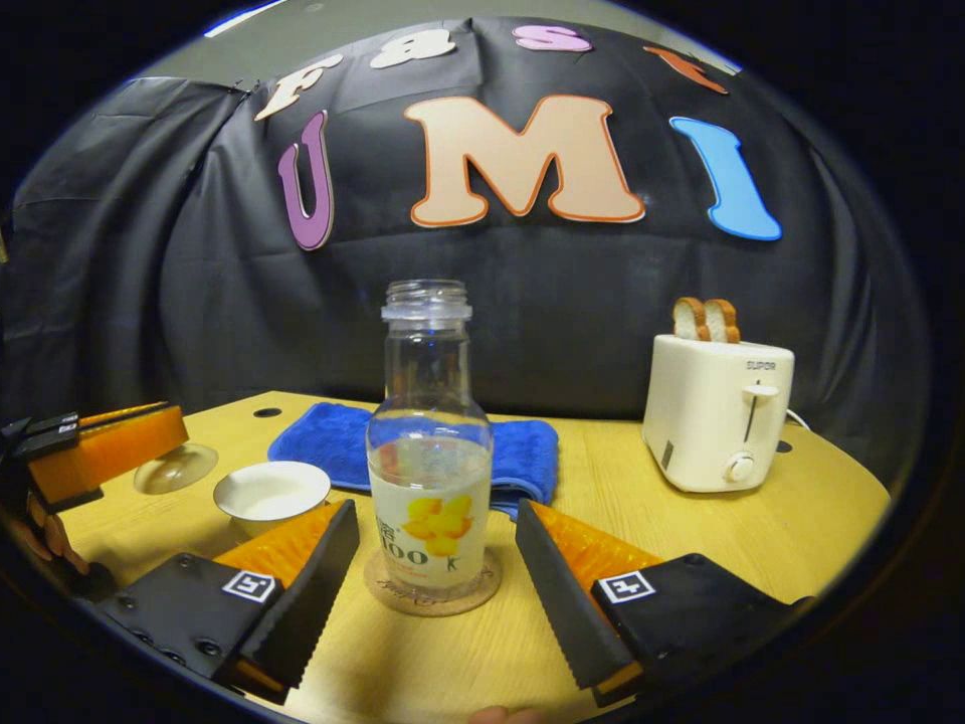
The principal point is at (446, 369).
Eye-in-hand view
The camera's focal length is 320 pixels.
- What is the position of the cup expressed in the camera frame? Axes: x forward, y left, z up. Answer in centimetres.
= (19.6, 12.9, -10.2)
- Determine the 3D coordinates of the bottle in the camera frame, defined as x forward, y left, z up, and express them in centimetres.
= (12.8, 0.7, -3.1)
